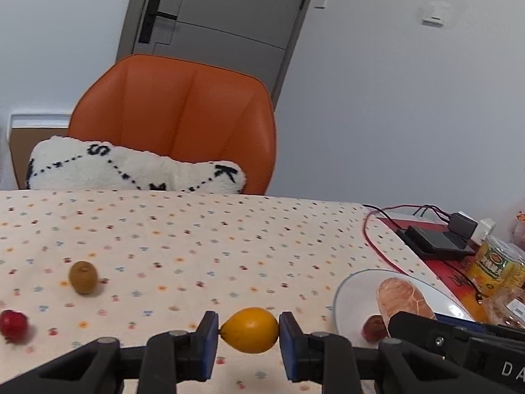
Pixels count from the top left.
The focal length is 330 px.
**Question:** To crop the yellow fruit @ (250, 330) out of this picture while leaving the red fruit @ (12, 322) in, which edge, right or left, should the crop come from?
**Answer:** right

**Question:** Would the brown fruit @ (82, 272) have to move leftward in the image to sit directly above or below the yellow fruit @ (250, 330)?
**Answer:** no

**Question:** Which would a lidar pulse from the camera bounce back from later: the brown fruit @ (82, 272) or the yellow fruit @ (250, 330)?
**Answer:** the brown fruit

